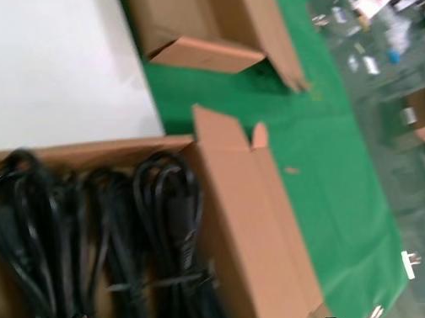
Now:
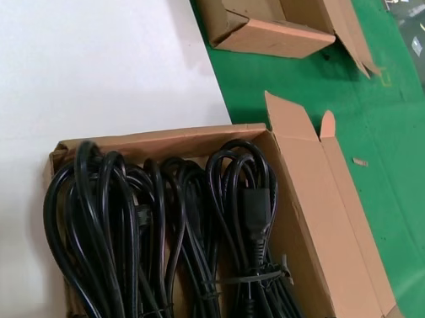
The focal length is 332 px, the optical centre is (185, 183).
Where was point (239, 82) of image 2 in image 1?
[174, 95]
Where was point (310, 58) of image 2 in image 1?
[244, 73]
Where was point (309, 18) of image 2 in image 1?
[242, 36]
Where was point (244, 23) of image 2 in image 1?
[175, 40]
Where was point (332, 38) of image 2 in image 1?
[261, 56]
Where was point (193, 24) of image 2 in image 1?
[127, 39]
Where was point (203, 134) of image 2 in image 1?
[128, 145]
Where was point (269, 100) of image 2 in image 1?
[199, 114]
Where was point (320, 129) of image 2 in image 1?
[252, 140]
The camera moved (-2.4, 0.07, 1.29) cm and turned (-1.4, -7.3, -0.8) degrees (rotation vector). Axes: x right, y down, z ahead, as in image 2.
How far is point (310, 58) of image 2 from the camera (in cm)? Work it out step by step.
Same point in image 1: (244, 73)
Lens distortion: small
With the camera's turn undone = (244, 73) rotated by (1.4, 7.3, 0.8) degrees = (291, 61)
Disparity in x = 291 − 310 = -19 px
Pixels from centre = 291 − 185 = 106 px
Depth = (focal length × move right − pixels from centre × move ahead) ÷ disparity = (332 × (-2.4) − 106 × 1.29) ÷ (-19) = (-796.8 − 136.74) ÷ (-19) = -933.54 ÷ (-19) = 49.1 cm
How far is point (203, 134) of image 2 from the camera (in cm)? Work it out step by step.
Same point in image 1: (128, 145)
Lens distortion: small
With the camera's turn undone = (128, 145) rotated by (1.4, 7.3, 0.8) degrees = (171, 137)
Disparity in x = 171 − 203 = -32 px
Pixels from centre = 171 − 185 = -14 px
Depth = (focal length × move right − pixels from centre × move ahead) ÷ disparity = (332 × (-2.4) − (-14) × 1.29) ÷ (-32) = (-796.8 − (-18.06)) ÷ (-32) = -778.74 ÷ (-32) = 24.3 cm
